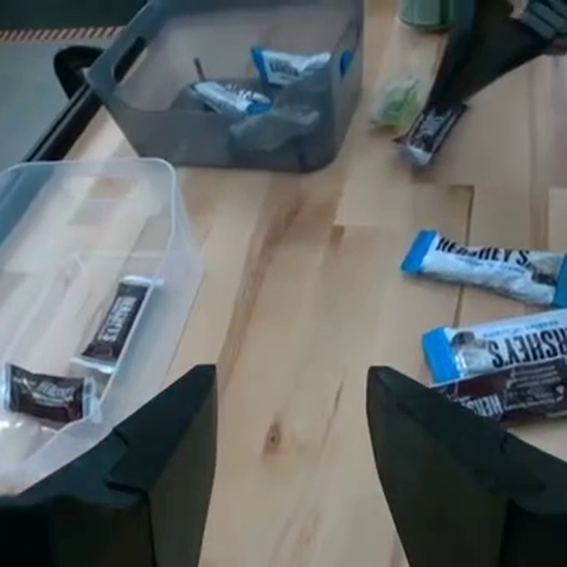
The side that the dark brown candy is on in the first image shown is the right.
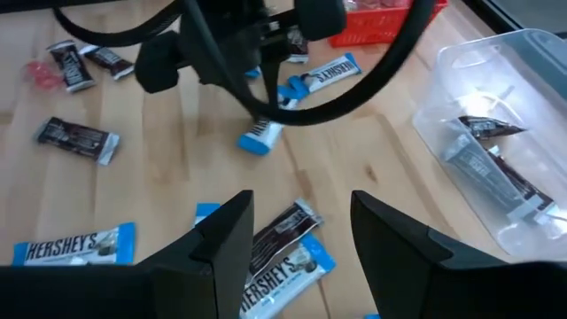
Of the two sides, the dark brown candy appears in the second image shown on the right.
